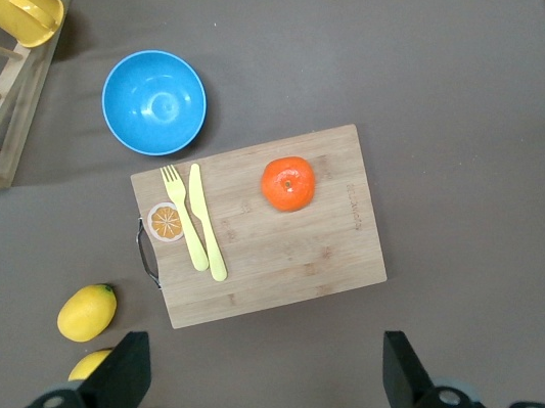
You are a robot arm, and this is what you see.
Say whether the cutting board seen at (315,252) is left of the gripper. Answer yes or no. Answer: No
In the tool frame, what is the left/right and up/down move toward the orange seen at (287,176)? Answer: The sideways and vertical offset from the gripper's axis to the orange seen at (287,176) is 3 millimetres to the right and 49 millimetres up.
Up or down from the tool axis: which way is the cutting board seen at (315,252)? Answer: In the tool frame, pointing straight at the cutting board seen at (315,252) requires the gripper to move down.
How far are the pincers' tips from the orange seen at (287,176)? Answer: The gap from the gripper tips to the orange seen at (287,176) is around 364 millimetres.
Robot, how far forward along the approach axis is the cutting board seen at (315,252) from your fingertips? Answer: In the gripper's forward direction, the gap from the tips to the cutting board seen at (315,252) measures 414 millimetres.
